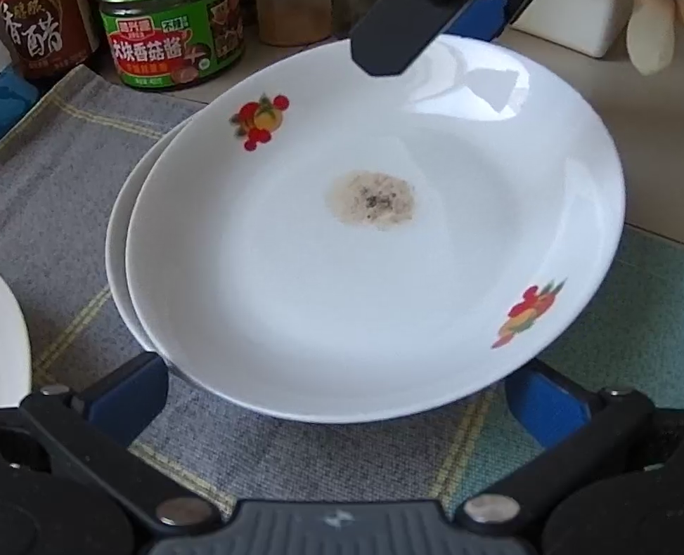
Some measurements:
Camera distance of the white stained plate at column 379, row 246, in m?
0.188 m.

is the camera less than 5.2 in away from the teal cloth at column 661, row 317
no

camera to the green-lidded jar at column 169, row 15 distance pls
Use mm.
Roughly 277 mm.

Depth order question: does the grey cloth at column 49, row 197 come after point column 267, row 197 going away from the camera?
yes

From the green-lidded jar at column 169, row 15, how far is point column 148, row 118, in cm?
Somewhere around 6.6 cm.

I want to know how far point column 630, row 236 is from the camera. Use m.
The camera is 0.221 m from point column 630, row 236.

